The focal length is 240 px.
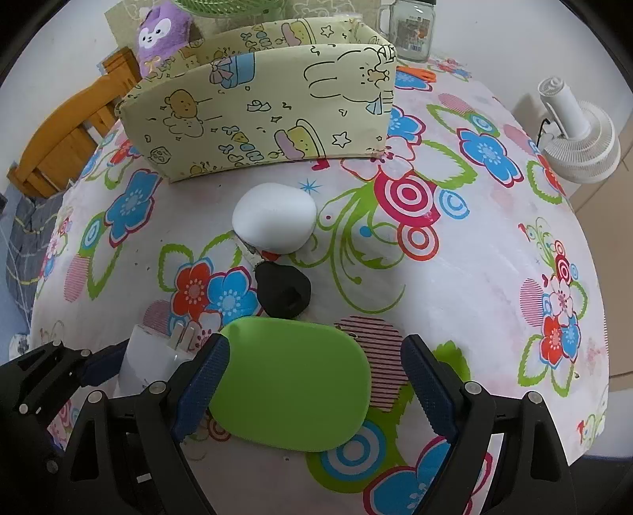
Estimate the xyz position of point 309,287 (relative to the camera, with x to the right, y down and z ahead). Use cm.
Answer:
(-0.3, 0.9, 14.2)

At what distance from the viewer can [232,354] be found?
4.94 inches

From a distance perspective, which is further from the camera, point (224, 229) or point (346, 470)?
point (224, 229)

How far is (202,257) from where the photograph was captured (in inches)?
6.26

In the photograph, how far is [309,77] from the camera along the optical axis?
0.357 feet

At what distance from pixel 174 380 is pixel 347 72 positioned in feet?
0.572

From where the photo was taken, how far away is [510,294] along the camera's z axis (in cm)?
13.1

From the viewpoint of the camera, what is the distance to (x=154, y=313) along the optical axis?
0.146 metres

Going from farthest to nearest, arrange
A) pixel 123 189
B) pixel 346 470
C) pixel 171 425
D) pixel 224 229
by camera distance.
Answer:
pixel 123 189 → pixel 224 229 → pixel 346 470 → pixel 171 425

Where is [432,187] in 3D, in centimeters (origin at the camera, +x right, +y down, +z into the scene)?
(9.2, -6.5, 16.6)

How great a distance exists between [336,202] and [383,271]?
0.195 ft

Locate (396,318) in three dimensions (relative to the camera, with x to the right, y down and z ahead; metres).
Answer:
(0.047, 0.027, 0.134)

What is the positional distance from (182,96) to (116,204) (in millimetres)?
166

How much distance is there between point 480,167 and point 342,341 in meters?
0.199

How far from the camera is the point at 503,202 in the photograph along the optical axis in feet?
0.519

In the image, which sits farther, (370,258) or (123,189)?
(123,189)

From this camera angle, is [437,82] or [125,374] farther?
[437,82]

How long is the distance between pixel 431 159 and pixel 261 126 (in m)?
0.142

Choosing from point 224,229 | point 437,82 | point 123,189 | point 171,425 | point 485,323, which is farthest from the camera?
point 437,82

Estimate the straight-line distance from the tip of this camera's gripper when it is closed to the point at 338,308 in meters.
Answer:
0.022

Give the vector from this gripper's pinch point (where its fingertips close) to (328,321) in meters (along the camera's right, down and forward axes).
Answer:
(0.007, -0.008, 0.007)

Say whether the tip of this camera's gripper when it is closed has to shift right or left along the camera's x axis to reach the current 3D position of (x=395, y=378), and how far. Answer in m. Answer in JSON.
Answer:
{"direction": "right", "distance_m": 0.044}

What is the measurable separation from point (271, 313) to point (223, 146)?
0.417 feet

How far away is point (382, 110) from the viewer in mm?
133

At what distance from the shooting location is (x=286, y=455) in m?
0.109

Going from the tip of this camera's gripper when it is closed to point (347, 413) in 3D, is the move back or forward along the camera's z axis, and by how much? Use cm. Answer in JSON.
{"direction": "back", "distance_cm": 1.9}

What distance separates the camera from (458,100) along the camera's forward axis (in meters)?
0.223
